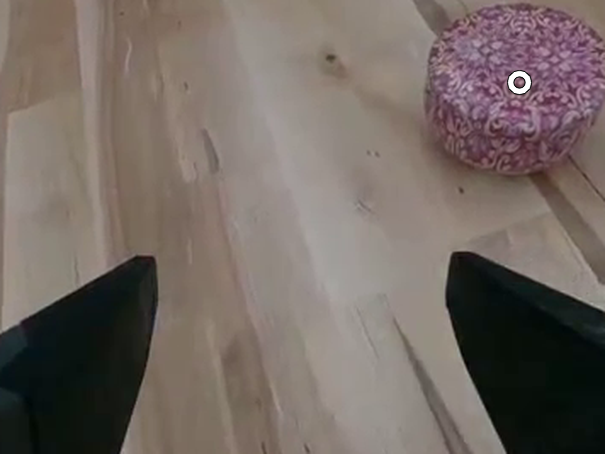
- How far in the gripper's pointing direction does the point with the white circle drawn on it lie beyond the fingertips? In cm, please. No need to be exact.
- Roughly 9 cm.
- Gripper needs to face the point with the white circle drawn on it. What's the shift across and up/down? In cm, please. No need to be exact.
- Right: 8 cm; up: 2 cm.
